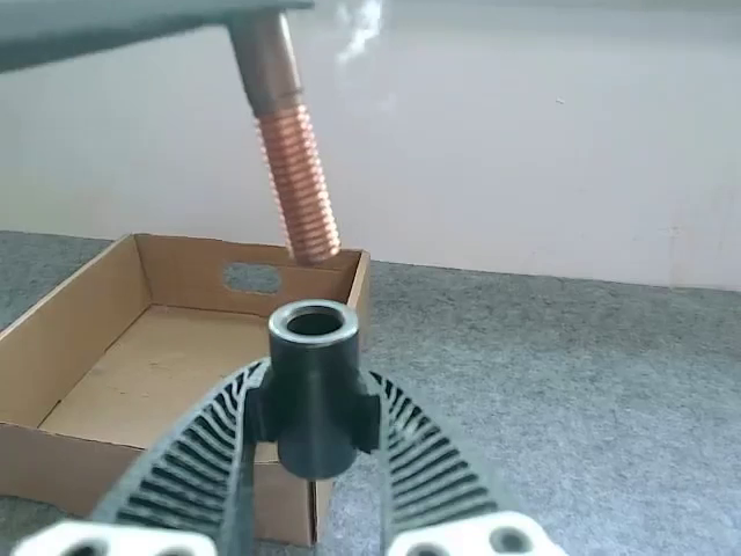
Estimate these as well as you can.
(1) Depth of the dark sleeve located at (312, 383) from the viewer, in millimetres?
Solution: 109 millimetres or so.
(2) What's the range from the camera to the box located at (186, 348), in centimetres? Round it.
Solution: Looks like 37 centimetres.
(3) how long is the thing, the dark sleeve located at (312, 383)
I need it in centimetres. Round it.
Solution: Around 4 centimetres long.
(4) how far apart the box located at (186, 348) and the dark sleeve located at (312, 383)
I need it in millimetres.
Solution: My estimate is 292 millimetres.
